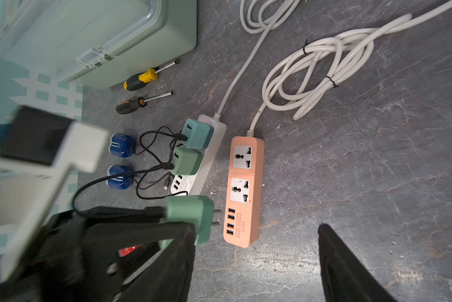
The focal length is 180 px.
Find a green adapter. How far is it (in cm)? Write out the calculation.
Location: (191, 209)
Edges: (165, 216), (211, 221)
Size in pixels = sqrt((211 - 165)^2 + (221 - 216)^2) = 46 px
Physical size: about 4.5 cm
Distance = focal length * physical size / size in pixels = 180 * 4.5 / 46 = 17.6 cm
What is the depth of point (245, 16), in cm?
36.4
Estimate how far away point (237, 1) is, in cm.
38.2
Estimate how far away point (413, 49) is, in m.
0.23
